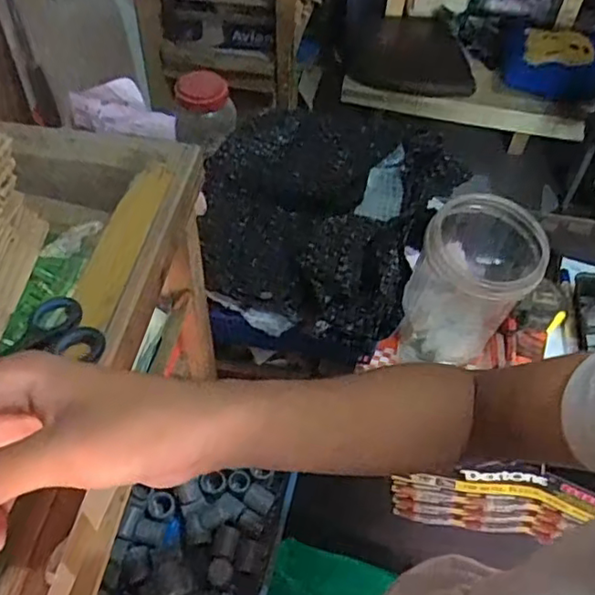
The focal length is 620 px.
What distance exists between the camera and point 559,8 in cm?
209.3

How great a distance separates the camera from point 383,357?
0.861 m

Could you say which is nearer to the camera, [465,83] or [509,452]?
[509,452]

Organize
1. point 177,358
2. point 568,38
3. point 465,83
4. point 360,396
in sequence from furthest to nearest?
point 465,83 → point 568,38 → point 177,358 → point 360,396

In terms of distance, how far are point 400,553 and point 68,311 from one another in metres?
1.061

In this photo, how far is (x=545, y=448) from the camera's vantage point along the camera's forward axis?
416 mm

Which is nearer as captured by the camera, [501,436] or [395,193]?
[501,436]

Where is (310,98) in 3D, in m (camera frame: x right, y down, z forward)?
(0.044, -0.669, 2.079)

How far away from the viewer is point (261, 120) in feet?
3.090

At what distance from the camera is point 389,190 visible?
2.720ft

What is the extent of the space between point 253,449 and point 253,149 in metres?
0.662

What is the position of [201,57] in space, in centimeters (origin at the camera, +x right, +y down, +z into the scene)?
(-23.2, -57.6, 149.0)

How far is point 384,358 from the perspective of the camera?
2.828 ft

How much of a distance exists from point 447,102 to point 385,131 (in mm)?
1073

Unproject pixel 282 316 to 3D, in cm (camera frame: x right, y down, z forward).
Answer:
(-1.7, 2.1, 69.5)

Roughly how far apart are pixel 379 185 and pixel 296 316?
0.258 metres

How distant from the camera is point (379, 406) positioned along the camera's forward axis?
38.1 cm

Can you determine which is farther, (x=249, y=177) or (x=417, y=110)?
(x=417, y=110)

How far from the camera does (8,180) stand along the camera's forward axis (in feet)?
1.407

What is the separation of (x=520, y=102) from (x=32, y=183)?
5.435 feet

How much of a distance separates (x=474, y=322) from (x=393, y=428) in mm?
479

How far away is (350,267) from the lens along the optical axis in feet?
2.392

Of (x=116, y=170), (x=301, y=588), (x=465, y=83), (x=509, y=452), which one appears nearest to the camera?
(x=509, y=452)
